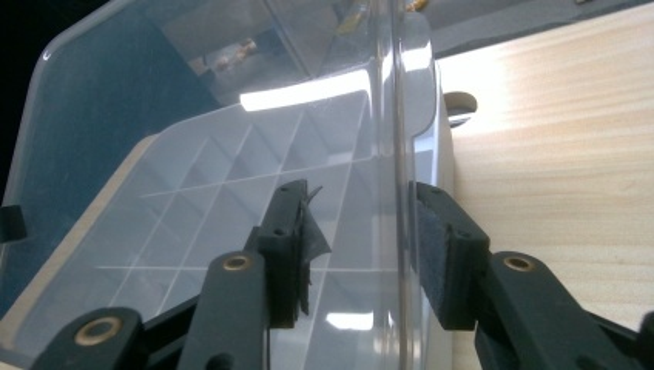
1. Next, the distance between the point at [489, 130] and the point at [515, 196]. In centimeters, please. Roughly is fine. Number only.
7
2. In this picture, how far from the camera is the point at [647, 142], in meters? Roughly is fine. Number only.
0.21
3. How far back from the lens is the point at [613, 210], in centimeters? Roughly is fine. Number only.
20
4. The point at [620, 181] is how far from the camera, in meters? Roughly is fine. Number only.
0.21
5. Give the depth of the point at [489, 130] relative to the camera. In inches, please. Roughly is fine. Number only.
11
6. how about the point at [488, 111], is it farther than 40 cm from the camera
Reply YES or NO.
NO
